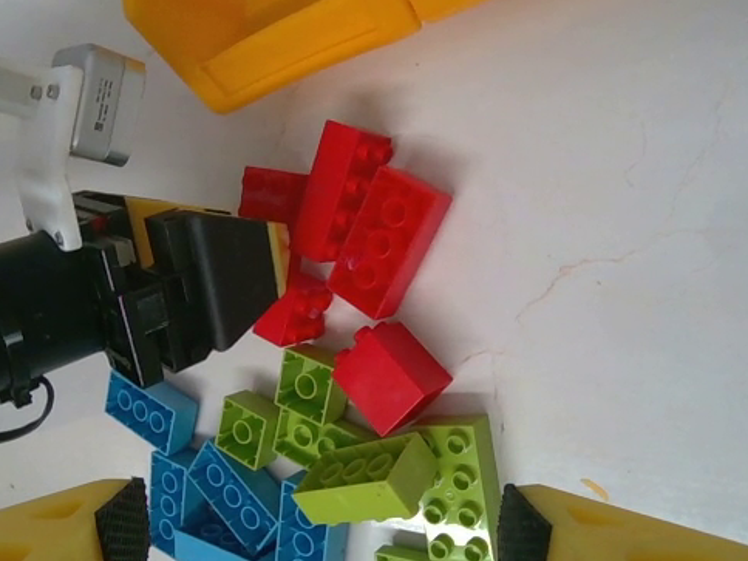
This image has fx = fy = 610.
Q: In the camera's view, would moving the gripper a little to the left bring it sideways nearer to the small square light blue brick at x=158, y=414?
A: yes
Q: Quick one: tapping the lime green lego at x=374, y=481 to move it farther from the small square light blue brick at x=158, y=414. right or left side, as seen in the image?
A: left
